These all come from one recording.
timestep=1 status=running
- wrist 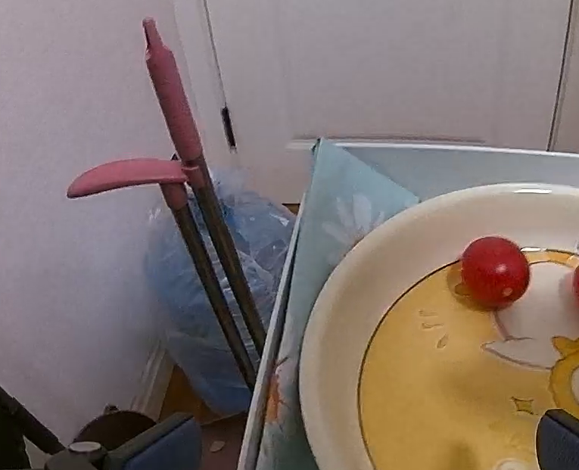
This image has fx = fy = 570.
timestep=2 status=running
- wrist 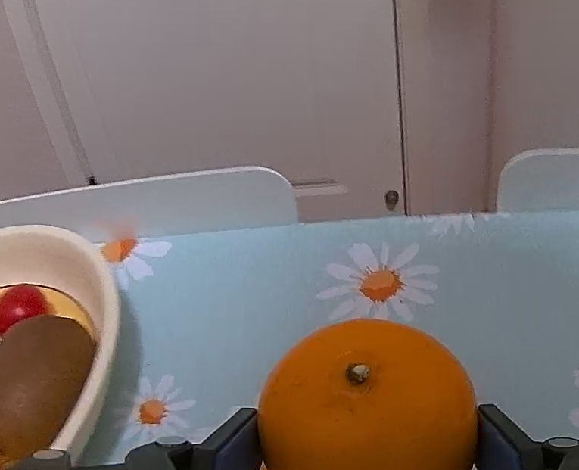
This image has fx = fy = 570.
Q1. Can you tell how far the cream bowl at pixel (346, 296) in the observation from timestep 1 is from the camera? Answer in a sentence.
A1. The distance from the camera to the cream bowl at pixel (346, 296) in the observation from timestep 1 is 0.230 m.

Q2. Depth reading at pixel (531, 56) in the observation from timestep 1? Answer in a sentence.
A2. From the lens, pixel (531, 56) in the observation from timestep 1 is about 1.083 m away.

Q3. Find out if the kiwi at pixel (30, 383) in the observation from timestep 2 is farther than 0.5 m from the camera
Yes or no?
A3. No.

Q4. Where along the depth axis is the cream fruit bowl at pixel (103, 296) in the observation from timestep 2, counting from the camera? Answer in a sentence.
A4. As far as I can tell, the cream fruit bowl at pixel (103, 296) in the observation from timestep 2 is 0.232 m from the camera.

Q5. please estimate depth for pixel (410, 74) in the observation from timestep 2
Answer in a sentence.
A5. From the lens, pixel (410, 74) in the observation from timestep 2 is about 1.137 m away.

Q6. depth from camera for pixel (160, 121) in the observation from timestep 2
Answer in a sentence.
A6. Pixel (160, 121) in the observation from timestep 2 lies at roughly 1.266 m from the camera.

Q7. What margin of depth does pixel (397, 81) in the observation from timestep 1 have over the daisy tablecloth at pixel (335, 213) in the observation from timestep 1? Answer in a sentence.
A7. With the daisy tablecloth at pixel (335, 213) in the observation from timestep 1 set to zero depth, pixel (397, 81) in the observation from timestep 1 sits at 0.945 m.

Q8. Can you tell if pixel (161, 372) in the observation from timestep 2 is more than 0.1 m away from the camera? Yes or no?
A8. Yes.

